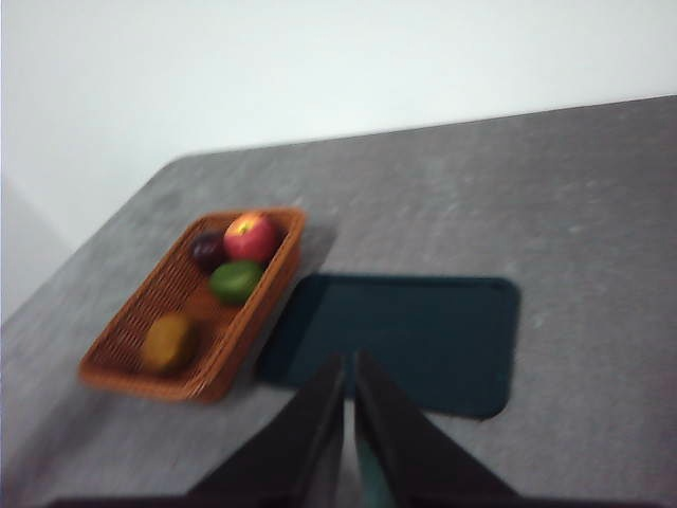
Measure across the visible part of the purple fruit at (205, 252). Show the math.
Physical size: about 4.3 cm
Endpoints: (192, 254), (223, 250)
Size in the image = sqrt((223 - 192)^2 + (254 - 250)^2) = 31 px
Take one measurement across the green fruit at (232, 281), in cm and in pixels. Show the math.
Physical size: about 5.6 cm
Endpoints: (221, 301), (245, 261)
Size in the image = sqrt((245 - 221)^2 + (301 - 261)^2) = 47 px
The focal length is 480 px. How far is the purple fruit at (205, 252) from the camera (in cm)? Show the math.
Distance from the camera = focal length * physical size / size in the image = 480 * 4.3 / 31 = 66.6 cm
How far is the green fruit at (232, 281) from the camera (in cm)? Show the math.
Distance from the camera = focal length * physical size / size in the image = 480 * 5.6 / 47 = 57.2 cm
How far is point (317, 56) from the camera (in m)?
0.79
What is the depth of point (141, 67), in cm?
92.2
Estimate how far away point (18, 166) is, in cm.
129.9
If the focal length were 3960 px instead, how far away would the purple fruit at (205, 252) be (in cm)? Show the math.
Distance from the camera = focal length * physical size / size in the image = 3960 * 4.3 / 31 = 549.3 cm
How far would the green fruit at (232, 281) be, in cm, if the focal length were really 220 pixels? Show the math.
Distance from the camera = focal length * physical size / size in the image = 220 * 5.6 / 47 = 26.2 cm
